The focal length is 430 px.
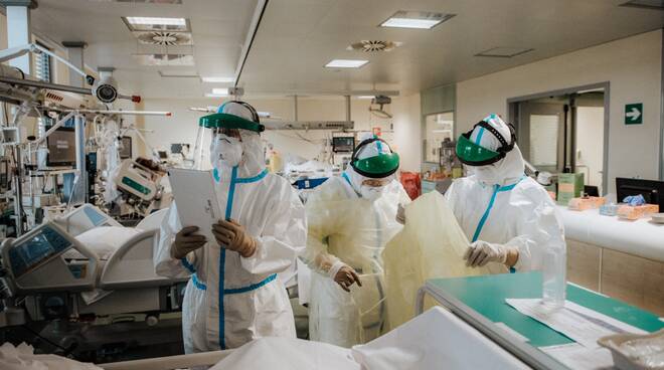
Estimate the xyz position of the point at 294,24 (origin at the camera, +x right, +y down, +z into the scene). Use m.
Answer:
(-0.37, -1.56, 4.18)

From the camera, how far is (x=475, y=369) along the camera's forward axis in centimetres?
77

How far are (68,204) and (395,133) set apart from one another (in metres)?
8.17

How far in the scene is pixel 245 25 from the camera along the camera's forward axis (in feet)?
15.1

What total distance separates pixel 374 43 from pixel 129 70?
13.8ft

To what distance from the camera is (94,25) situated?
14.8ft

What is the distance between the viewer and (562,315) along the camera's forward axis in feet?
3.04

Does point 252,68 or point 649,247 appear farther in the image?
point 252,68

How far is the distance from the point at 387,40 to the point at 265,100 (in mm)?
6684

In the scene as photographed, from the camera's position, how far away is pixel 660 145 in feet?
13.9

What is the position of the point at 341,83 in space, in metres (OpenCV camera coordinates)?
(0.18, -1.88, 8.00)

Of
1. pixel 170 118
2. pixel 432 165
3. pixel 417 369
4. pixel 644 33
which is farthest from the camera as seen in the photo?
pixel 170 118

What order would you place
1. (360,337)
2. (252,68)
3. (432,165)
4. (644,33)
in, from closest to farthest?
(360,337)
(644,33)
(252,68)
(432,165)

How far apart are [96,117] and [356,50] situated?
10.0 feet

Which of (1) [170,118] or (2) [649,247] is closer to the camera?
(2) [649,247]

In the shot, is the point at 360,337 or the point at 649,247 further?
the point at 649,247

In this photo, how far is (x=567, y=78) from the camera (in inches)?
209

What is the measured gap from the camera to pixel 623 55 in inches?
181

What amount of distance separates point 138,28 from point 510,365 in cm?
506

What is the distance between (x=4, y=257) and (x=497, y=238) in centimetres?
256

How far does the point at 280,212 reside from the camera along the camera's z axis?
5.46 ft

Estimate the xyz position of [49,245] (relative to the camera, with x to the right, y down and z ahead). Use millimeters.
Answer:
(-1522, 328, 2316)

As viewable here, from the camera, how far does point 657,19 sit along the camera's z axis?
3916 millimetres
